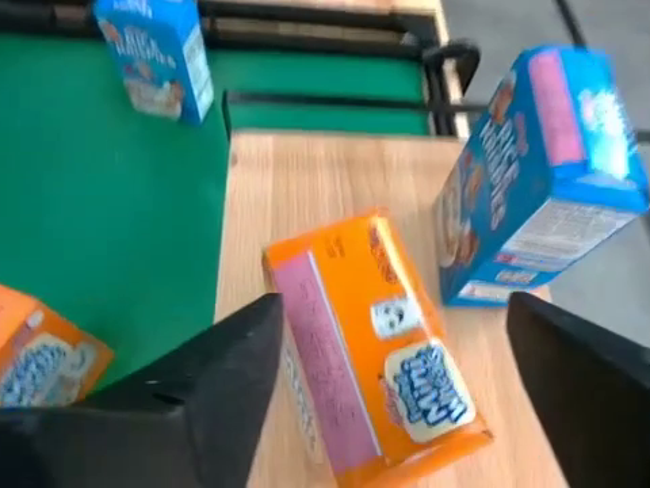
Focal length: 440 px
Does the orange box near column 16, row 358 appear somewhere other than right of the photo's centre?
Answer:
yes
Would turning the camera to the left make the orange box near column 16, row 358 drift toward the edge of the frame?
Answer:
no
